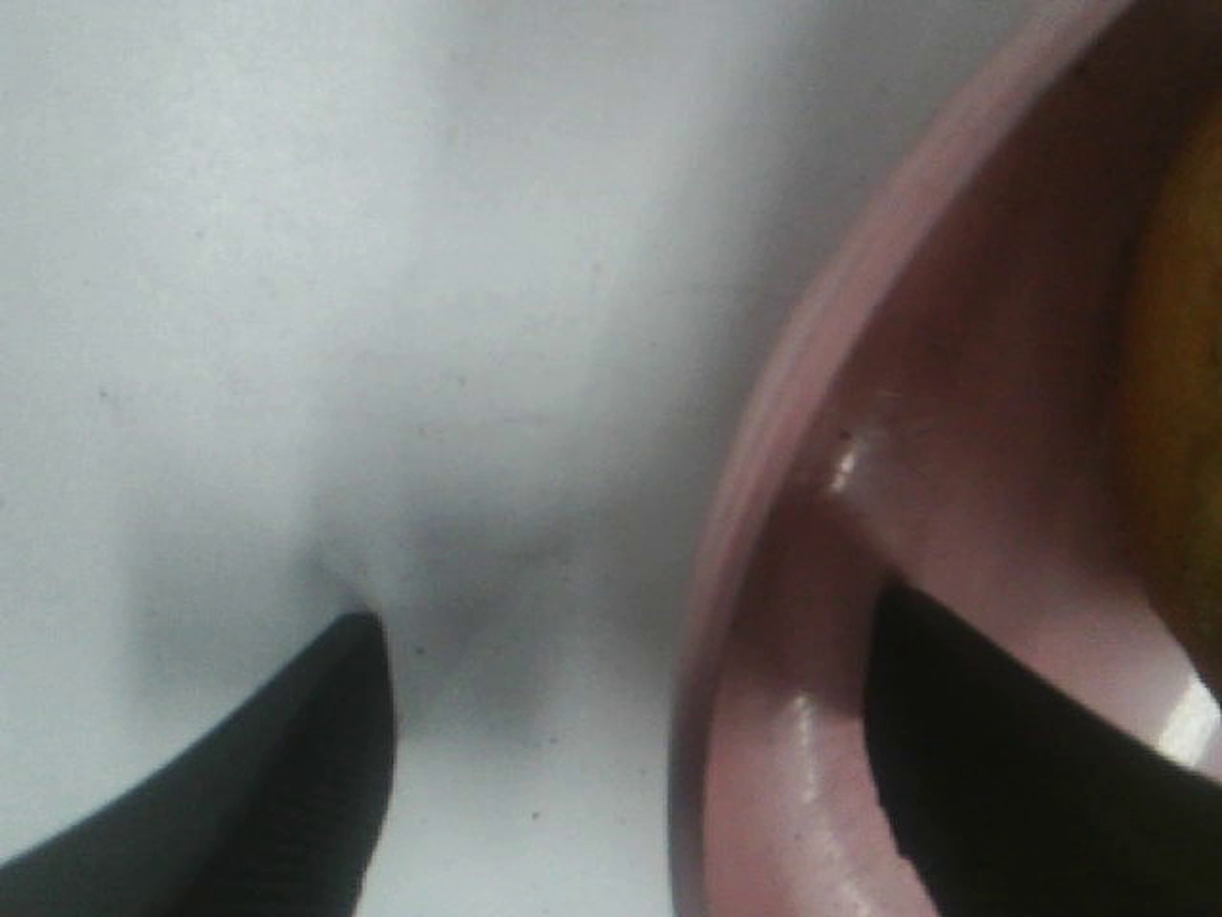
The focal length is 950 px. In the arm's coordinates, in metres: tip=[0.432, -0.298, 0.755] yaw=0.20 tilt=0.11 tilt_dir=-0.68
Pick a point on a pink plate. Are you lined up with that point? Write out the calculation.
Pink plate: pixel (724, 537)
Going straight down, the gripper lands at: (613, 672)
Gap right in the picture ≈ 0.011 m
Gap up in the picture ≈ 0.023 m
Picture right, in the arm's axes = (cos(yaw), sin(yaw)) = (cos(0.20), sin(0.20)) = (0.980, 0.199)
Picture up, in the arm's axes = (-sin(yaw), cos(yaw)) = (-0.199, 0.980)
Move = gap right × picture right + gap up × picture up = 0.011 × (0.980, 0.199) + 0.023 × (-0.199, 0.980) = (0.006, 0.025) m
Target = tip + move = (0.432, -0.298) + (0.006, 0.025) = (0.438, -0.273) m
Length of the move = √(0.006² + 0.025²) = 0.026 m
Lined up (within 0.02 m)? 0.026 ≥ 0.02, so no
